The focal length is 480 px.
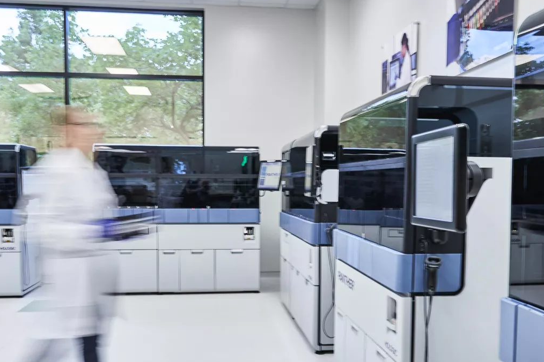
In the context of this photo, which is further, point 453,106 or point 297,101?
point 297,101

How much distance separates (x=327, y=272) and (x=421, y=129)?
6.06 feet

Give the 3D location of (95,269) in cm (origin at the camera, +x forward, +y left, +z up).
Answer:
(227, 85, -42)

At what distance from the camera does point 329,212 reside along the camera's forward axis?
359 centimetres

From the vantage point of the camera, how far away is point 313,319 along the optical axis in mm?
3635

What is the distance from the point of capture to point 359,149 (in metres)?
2.66

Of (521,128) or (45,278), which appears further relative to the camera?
(45,278)

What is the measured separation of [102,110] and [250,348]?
418cm

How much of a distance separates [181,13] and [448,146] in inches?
229

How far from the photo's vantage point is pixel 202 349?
3.64m

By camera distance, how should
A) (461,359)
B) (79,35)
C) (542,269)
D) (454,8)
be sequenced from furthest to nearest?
(79,35), (454,8), (461,359), (542,269)

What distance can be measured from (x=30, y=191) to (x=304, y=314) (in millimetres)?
2398

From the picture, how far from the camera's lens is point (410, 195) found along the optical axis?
192 cm

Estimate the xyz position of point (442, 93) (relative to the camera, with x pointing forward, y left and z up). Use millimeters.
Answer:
(2012, -699, 356)

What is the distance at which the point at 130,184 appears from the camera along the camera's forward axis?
5646 millimetres

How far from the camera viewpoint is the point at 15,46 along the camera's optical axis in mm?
6359

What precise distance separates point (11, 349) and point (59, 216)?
81.7 inches

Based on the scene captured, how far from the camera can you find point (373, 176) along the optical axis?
249 centimetres

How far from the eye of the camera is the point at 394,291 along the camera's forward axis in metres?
2.00

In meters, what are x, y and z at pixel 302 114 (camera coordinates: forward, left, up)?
(6.67, -0.41, 0.90)

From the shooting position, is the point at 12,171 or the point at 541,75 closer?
the point at 541,75

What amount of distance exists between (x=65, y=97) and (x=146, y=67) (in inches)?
44.6

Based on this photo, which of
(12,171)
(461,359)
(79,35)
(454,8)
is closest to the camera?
(461,359)
